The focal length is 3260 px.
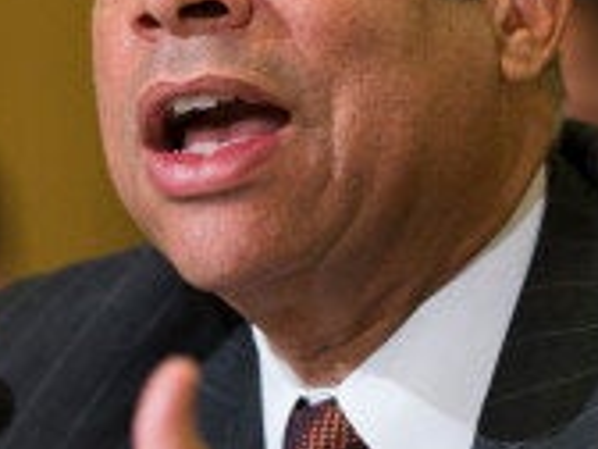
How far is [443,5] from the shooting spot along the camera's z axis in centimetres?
201

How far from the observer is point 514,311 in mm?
2048

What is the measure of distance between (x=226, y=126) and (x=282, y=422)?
227 millimetres

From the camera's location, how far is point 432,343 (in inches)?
81.2

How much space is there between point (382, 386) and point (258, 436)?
5.3 inches

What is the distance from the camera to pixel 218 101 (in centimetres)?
198

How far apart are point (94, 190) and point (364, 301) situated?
3.40 m

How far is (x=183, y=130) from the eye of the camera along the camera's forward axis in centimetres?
202

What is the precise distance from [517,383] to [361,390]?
0.12 meters

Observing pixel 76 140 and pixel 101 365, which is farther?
pixel 76 140

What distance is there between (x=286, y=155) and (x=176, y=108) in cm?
8

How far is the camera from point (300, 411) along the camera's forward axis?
2.09 m

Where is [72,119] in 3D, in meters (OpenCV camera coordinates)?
(-0.38, -0.18, 5.44)

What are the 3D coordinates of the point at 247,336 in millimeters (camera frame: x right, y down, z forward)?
(-35, 76, 2216)

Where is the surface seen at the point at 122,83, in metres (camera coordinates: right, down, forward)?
(-0.11, -0.09, 2.01)

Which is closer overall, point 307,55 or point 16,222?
point 307,55

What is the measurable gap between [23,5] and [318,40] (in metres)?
3.46

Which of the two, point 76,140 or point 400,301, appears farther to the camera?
point 76,140

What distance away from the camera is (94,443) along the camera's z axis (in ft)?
7.19

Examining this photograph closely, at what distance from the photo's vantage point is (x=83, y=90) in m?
5.49

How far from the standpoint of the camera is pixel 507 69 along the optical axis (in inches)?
81.8
